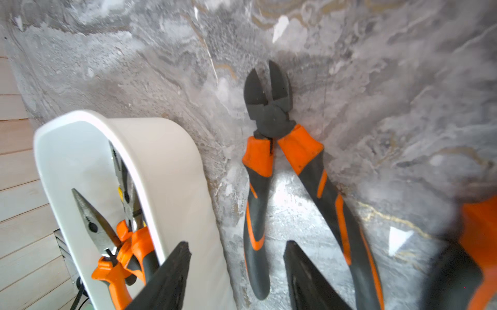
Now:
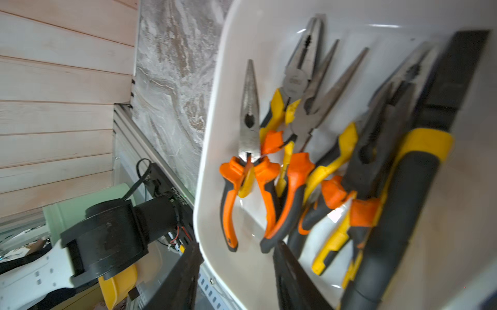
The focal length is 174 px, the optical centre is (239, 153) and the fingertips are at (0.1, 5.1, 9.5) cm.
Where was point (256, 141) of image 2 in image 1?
[107, 238]
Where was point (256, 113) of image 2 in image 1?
[95, 219]
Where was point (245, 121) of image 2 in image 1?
[90, 229]
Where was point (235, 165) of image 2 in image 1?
[103, 263]
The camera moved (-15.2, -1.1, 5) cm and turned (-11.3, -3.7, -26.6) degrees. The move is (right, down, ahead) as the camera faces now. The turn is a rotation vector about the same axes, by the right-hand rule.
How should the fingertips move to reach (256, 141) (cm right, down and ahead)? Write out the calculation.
In image 1: (107, 238)
Lens distortion: small
Without the rotation = (107, 238) rotated by (11.3, 3.7, 26.6) degrees = (114, 139)
Shift in x = 114 - 256 = -142 px
Pixels from centre = 114 - 239 = -125 px
Depth = (focal length * move right - pixels from centre * move ahead) / shift = (174 * (-15.2) - (-125) * 5) / (-142) = (-2644.8 - (-625)) / (-142) = -2019.8 / (-142) = 14.2 cm
Right of the camera = (x - centre x) * depth / focal length = (256 - 239) * 14.2 / 174 = 1.4 cm
Down from the camera = (y - centre y) * depth / focal length = (141 - 153) * 14.2 / 174 = -1.0 cm
From the fingertips = (right, down, depth) - fingertips = (1.4, -1.0, 14.2) - (0.1, 5.1, 9.5) = (1.3, -6.1, 4.7) cm
Is that point where the fingertips would close? no
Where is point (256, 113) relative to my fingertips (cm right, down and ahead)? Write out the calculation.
In image 1: (95, 219)
Lens distortion: small
Without the rotation = (95, 219) rotated by (11.3, 3.7, 26.6) degrees = (109, 118)
Shift in x = 109 - 256 = -147 px
Pixels from centre = 109 - 239 = -130 px
Depth = (focal length * move right - pixels from centre * move ahead) / shift = (174 * (-15.2) - (-130) * 5) / (-147) = (-2644.8 - (-650)) / (-147) = -1994.8 / (-147) = 13.6 cm
Right of the camera ≈ 1.3 cm
Down from the camera ≈ -2.9 cm
From the fingertips = (right, down, depth) - fingertips = (1.3, -2.9, 13.6) - (0.1, 5.1, 9.5) = (1.2, -8.0, 4.1) cm
Is that point where the fingertips would close? no
